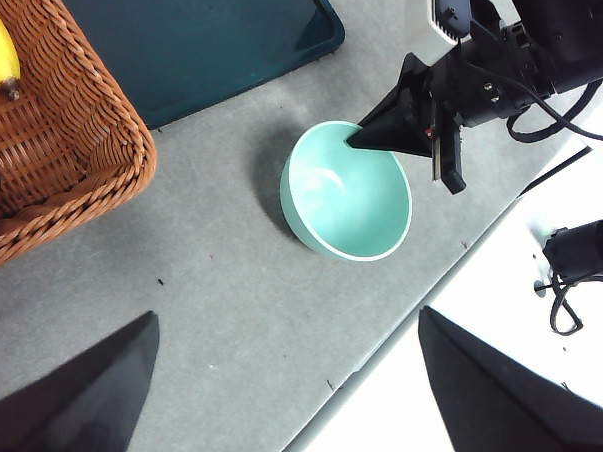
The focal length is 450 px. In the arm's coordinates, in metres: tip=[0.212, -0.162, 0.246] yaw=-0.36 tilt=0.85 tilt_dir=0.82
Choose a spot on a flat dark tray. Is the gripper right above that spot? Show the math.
Flat dark tray: at (188, 32)
Spot straight below the gripper: (162, 377)
Error right in the image: about -0.012 m, ignoring height (the point only appears right of the landing spot because of the viewpoint)
Error up in the image: about 0.286 m
Image right, in the arm's axes = (cos(yaw), sin(yaw)) = (cos(-0.36), sin(-0.36)) = (0.936, -0.352)
Image up, in the arm's axes = (-sin(yaw), cos(yaw)) = (0.352, 0.936)
Move = error right * image right + error up * image up = -0.012 * (0.936, -0.352) + 0.286 * (0.352, 0.936) = (0.089, 0.272) m
New position = tip + move = (0.212, -0.162) + (0.089, 0.272) = (0.301, 0.110) m
Distance to move = sqrt(0.089^2 + 0.272^2) = 0.286 m
Lined up (within 0.02 m)? 0.286 >= 0.02, so no
